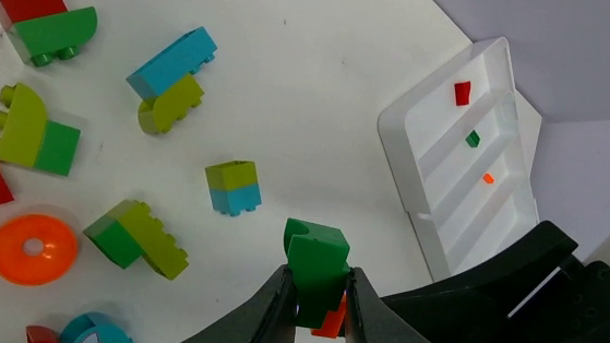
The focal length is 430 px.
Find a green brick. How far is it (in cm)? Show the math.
Location: (57, 153)
Edges: (51, 172), (65, 126)
Size in the image = √((65 − 51)² + (172 − 126)²) = 48 px
Physical size ≈ 3.0 cm
Distance = focal length × physical size / size in the image = 430 × 3.0 / 48 = 26.9 cm
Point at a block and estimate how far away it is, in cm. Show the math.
Location: (192, 49)
Edges: (137, 93), (210, 38)
Size in the image = √((210 − 137)² + (93 − 38)²) = 91 px
Physical size ≈ 6.9 cm
Distance = focal length × physical size / size in the image = 430 × 6.9 / 91 = 32.6 cm
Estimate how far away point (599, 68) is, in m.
0.62
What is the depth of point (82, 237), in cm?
31.2
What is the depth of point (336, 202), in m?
0.48
